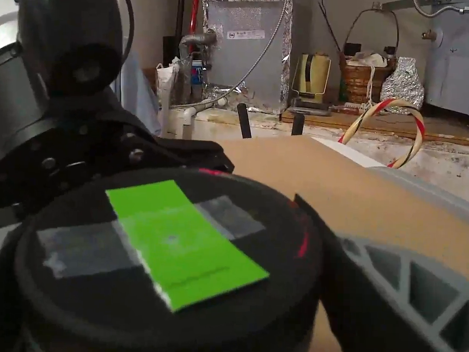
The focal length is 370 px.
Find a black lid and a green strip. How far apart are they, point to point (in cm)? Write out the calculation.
Black lid: pixel (107, 328), depth ≈ 6.5 cm
Green strip: pixel (192, 264), depth ≈ 8.0 cm
Gap across the image ≈ 1.7 cm
Depth gap = 8.0 − 6.5 = 1.5 cm
Straight-line distance = √(gap across the image² + depth gap²) = √(1.7² + 1.5²) = 2.3 cm
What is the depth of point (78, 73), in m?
0.142
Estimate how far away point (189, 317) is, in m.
0.068
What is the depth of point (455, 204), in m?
0.249
